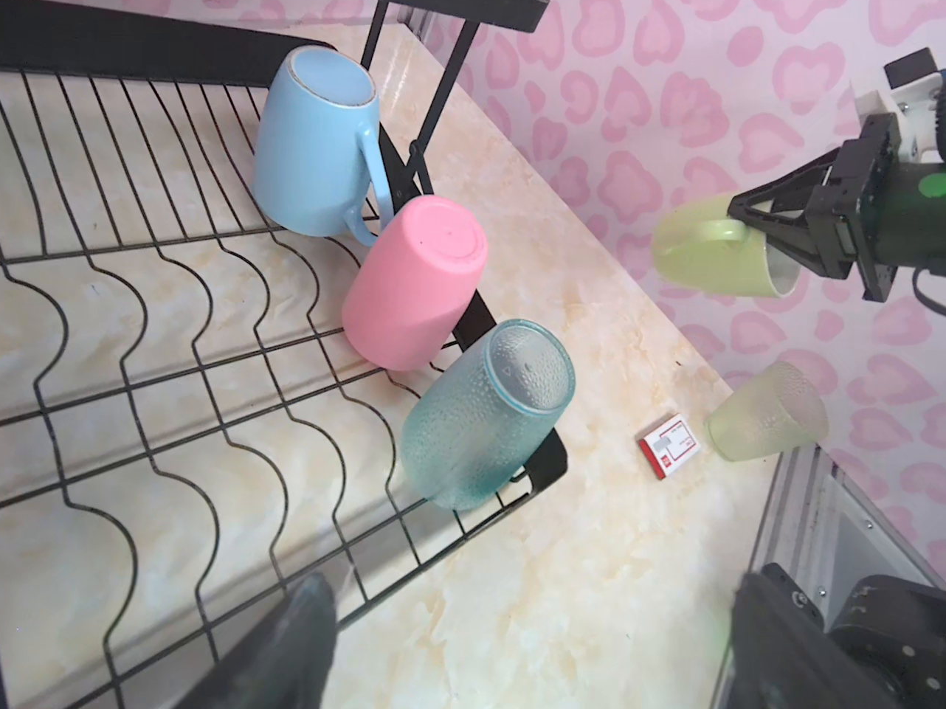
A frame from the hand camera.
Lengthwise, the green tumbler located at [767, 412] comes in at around 11.4 centimetres.
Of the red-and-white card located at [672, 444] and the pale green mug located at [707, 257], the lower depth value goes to the pale green mug.
